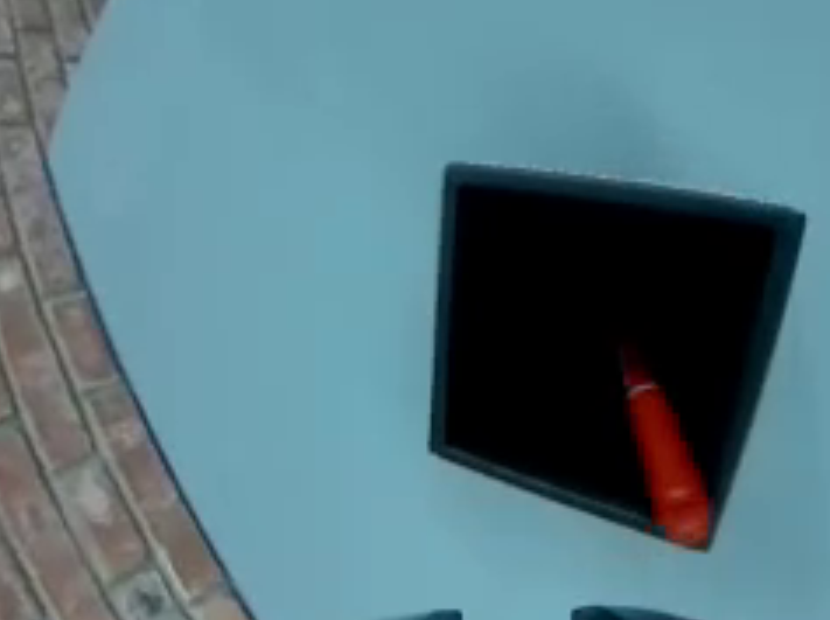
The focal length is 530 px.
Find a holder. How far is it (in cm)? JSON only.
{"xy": [621, 197], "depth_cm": 10.5}
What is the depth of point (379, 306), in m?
0.286
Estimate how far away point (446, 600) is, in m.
0.325
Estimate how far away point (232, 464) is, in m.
0.415
